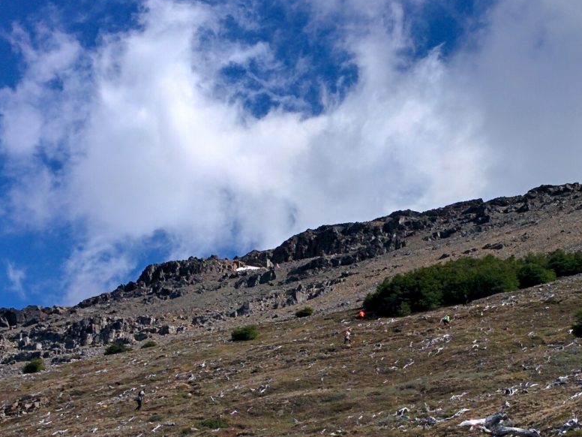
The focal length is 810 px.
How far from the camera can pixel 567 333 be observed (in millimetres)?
35682

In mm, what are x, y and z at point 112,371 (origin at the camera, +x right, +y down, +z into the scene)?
(-12558, 11031, 58880)

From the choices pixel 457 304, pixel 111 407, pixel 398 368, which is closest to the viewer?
pixel 398 368

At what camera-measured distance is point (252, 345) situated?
57.2 metres

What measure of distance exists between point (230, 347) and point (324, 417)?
1100 inches

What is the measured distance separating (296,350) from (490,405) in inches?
1033

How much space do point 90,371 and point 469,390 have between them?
132 ft

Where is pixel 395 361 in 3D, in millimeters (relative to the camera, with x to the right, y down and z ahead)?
(5189, 7089, 39337)

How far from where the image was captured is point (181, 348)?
220 ft

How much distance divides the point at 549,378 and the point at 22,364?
65.9 metres

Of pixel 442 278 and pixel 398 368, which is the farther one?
pixel 442 278

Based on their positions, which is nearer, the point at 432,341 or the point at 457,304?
the point at 432,341

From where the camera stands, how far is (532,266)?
5846 centimetres

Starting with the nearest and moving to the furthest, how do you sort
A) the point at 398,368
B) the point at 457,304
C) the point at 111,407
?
the point at 398,368 < the point at 111,407 < the point at 457,304

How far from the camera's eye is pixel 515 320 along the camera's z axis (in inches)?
1640

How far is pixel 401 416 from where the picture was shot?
2703 cm

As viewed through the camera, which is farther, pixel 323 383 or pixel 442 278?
pixel 442 278

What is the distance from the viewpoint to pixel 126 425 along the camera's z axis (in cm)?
3814

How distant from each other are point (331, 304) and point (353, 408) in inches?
1871

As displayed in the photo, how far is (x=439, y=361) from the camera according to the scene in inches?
1433

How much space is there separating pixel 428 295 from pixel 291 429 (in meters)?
28.7

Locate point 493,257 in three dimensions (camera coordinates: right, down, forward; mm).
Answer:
(15946, 3089, 62595)

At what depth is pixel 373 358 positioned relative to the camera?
41368mm
